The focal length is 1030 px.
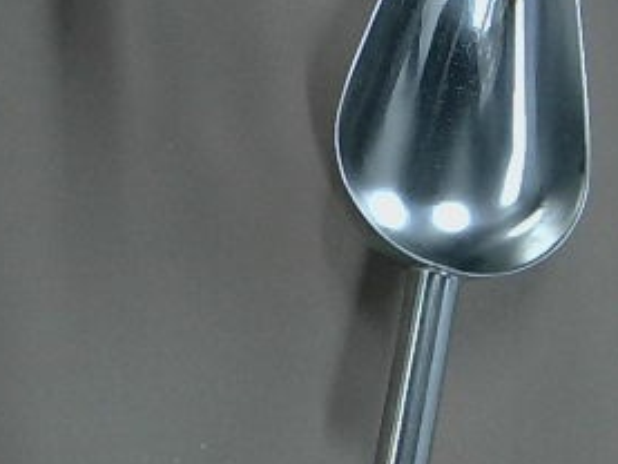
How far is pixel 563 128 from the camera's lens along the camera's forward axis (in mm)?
401

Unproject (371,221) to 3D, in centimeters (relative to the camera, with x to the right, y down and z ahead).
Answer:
(2.2, -0.4, 37.9)

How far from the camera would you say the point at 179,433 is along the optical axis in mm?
401

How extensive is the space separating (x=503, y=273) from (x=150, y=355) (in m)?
0.135

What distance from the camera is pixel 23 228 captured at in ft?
1.281

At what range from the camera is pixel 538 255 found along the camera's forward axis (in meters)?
0.384

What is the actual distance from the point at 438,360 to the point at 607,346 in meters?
0.099

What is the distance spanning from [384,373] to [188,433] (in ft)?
0.264

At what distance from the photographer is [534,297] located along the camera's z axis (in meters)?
0.431

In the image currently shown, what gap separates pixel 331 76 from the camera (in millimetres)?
417

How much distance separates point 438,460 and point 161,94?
180 mm

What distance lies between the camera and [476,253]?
1.277ft

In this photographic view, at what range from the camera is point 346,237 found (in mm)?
416

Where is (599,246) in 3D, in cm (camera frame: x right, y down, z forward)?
(11.6, 0.5, 43.7)

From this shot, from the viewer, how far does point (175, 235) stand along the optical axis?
0.402 meters

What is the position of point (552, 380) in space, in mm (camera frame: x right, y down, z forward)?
(96, 58, 432)

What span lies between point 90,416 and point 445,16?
0.681 feet
